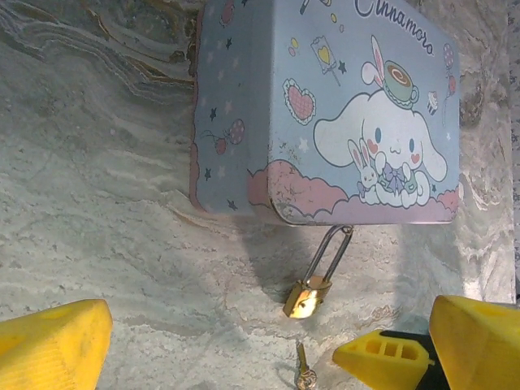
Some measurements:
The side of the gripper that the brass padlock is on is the right.
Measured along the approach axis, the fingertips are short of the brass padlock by 9.1 cm.
